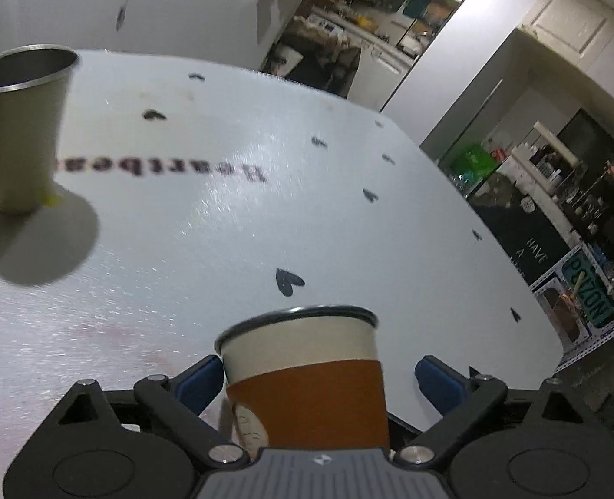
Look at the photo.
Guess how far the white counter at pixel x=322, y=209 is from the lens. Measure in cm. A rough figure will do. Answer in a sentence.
That's 33 cm.
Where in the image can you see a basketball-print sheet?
There isn't a basketball-print sheet in this view.
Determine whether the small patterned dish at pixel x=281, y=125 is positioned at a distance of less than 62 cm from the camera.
The camera can't see the small patterned dish from here.
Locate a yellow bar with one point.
I can't answer that: there isn't a yellow bar in the photo.
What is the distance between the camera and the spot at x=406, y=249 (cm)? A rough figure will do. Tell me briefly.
Around 36 cm.
